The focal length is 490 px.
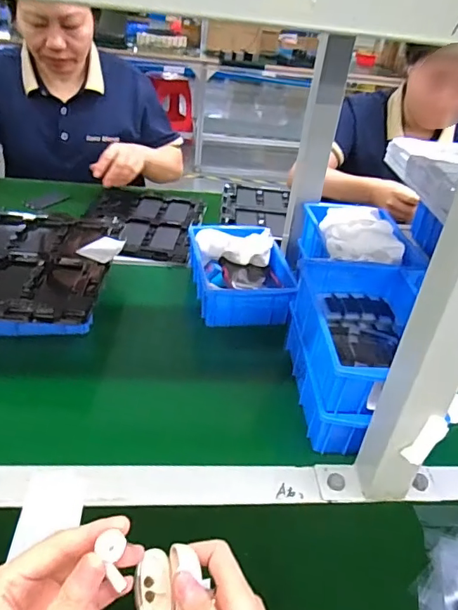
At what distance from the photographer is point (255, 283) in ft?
2.548

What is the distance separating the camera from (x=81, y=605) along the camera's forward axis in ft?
0.841

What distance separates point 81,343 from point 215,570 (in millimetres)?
470

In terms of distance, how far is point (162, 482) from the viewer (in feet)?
1.550

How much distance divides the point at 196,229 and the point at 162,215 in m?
0.215

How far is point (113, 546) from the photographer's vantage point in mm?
266

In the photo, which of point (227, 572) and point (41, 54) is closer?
point (227, 572)

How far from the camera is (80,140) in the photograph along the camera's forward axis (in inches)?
42.77

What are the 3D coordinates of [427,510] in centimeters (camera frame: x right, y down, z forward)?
(18.8, 19.5, 46.3)

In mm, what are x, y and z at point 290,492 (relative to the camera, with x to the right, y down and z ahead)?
(60, 181, 470)

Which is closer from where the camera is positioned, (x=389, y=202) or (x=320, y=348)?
(x=320, y=348)

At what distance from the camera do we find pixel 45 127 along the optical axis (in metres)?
1.066

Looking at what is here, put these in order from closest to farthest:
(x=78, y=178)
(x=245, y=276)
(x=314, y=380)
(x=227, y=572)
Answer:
(x=227, y=572), (x=314, y=380), (x=245, y=276), (x=78, y=178)

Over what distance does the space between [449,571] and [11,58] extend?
1.170m

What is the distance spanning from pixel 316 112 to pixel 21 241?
469 mm

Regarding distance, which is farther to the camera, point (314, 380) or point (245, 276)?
point (245, 276)

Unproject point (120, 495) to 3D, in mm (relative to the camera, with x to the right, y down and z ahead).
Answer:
(-101, 177, 454)

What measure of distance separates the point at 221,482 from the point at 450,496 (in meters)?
0.226

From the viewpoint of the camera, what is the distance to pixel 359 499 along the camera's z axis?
0.466 metres

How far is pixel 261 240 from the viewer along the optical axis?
780mm

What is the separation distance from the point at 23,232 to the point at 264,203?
1.820 feet

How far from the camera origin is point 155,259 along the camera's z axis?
0.815 metres

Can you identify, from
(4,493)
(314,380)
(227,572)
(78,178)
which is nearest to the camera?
(227,572)
